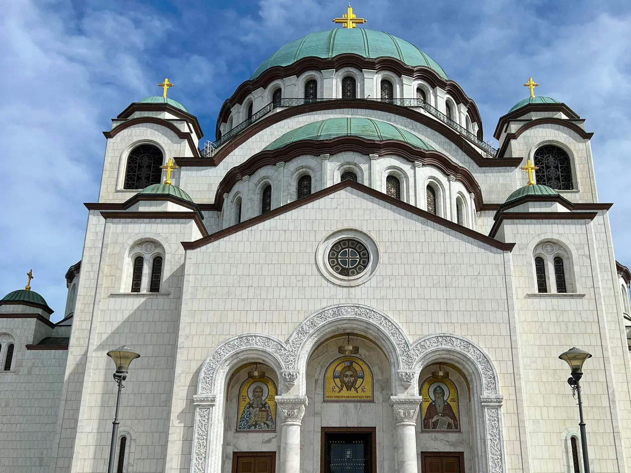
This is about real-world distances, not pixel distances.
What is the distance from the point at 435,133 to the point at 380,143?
5288mm

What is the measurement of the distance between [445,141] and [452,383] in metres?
11.4

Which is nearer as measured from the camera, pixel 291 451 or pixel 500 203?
pixel 291 451

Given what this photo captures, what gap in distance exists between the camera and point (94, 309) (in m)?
19.5

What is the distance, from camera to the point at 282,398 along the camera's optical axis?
1735 centimetres

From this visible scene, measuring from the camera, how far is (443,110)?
3102 centimetres

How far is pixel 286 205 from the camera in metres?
19.3

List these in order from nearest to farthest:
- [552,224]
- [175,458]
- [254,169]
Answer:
[175,458] < [552,224] < [254,169]

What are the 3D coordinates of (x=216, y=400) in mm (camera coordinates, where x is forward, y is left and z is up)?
(17352, 2433, -4019)

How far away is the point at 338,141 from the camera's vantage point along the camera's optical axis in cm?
2290

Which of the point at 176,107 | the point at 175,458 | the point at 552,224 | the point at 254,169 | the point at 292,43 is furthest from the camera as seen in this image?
the point at 292,43

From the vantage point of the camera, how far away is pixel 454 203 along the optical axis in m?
23.5

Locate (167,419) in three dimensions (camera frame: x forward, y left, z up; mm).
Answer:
(17939, 3740, -4632)

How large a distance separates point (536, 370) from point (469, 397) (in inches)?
75.7

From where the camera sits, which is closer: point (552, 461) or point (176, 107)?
point (552, 461)

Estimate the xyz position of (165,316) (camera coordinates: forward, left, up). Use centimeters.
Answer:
(1939, 409, -218)

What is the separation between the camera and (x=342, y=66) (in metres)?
30.4

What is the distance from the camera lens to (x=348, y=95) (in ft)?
98.9

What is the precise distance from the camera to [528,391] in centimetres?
1799

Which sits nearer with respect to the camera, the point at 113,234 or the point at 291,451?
the point at 291,451

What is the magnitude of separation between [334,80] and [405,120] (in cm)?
419

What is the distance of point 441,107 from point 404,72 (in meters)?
2.28

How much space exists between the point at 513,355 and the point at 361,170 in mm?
8084
